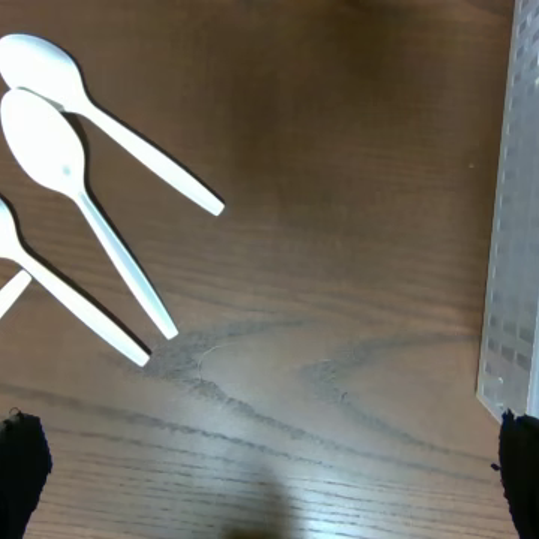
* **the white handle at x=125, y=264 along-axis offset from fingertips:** 19 cm.
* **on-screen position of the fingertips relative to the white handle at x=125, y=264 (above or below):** Below.
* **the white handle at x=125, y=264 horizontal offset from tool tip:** 8 cm left.
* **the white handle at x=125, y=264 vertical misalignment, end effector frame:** 5 cm down.
